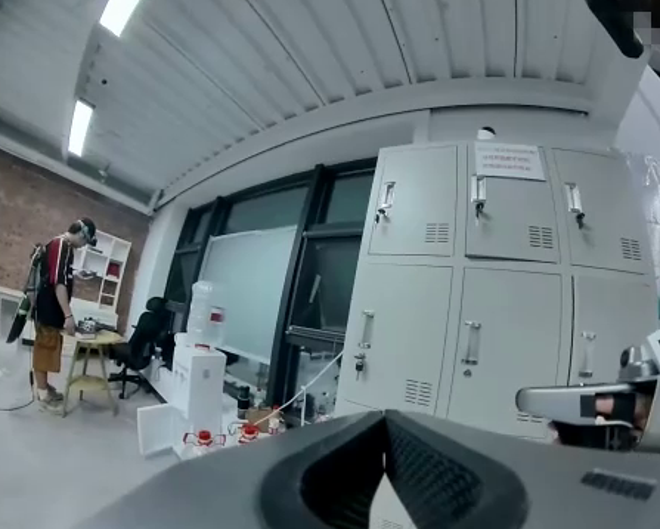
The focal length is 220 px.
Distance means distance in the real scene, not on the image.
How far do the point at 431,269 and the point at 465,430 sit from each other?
0.564 metres

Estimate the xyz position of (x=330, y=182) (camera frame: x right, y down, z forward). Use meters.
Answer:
(-0.016, -0.807, 2.215)

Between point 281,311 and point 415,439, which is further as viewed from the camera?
point 281,311

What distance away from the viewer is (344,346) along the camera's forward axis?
634 millimetres

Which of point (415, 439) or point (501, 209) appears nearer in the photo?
point (415, 439)

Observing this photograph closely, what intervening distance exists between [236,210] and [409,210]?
2857mm

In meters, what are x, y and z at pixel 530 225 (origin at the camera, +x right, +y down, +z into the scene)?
(0.533, -0.133, 0.461)

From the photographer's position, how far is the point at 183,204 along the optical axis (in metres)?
3.622

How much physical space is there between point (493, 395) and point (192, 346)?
5.842ft

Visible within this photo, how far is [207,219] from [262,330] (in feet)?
7.293

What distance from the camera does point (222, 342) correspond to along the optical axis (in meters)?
1.638

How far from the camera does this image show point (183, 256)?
3323 mm

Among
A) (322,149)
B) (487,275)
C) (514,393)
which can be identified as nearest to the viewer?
(514,393)

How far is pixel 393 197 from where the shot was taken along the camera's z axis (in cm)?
72.9

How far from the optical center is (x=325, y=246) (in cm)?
189.4

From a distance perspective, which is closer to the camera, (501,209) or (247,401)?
(501,209)

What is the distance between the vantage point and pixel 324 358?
1.681m

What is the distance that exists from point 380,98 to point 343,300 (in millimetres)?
1616

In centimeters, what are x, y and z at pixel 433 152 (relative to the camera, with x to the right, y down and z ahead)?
(34.2, -40.8, 71.0)

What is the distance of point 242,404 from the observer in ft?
4.767

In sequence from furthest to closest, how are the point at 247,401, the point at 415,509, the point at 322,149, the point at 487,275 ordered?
1. the point at 322,149
2. the point at 247,401
3. the point at 487,275
4. the point at 415,509

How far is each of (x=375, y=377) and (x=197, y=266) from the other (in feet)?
9.901

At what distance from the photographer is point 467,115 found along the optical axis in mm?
1241
